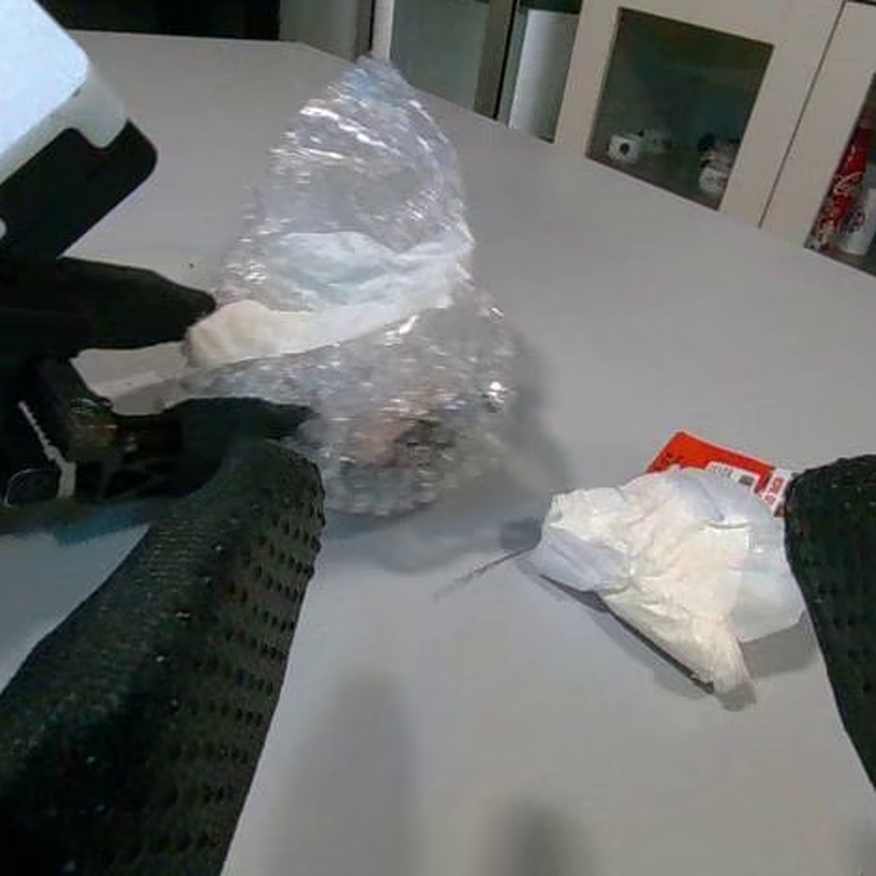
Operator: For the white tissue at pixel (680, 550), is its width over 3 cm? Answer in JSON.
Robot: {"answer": true}
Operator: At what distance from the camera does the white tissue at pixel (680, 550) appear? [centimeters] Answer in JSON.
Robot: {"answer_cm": 20.2}
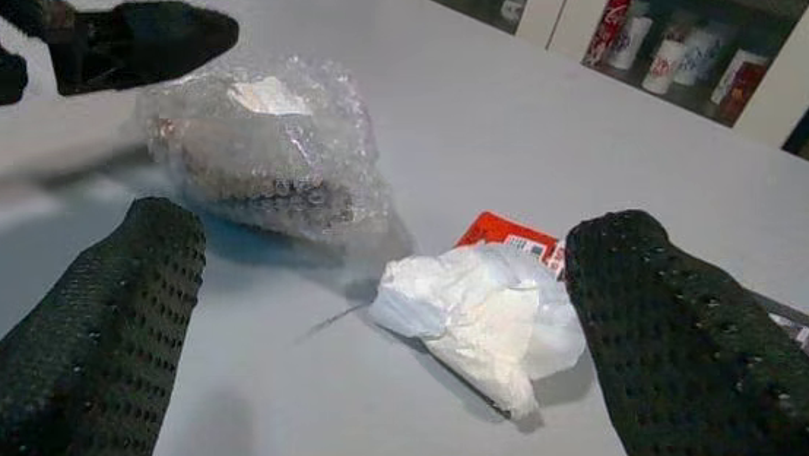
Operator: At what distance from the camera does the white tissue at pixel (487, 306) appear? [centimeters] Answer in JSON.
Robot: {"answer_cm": 20.3}
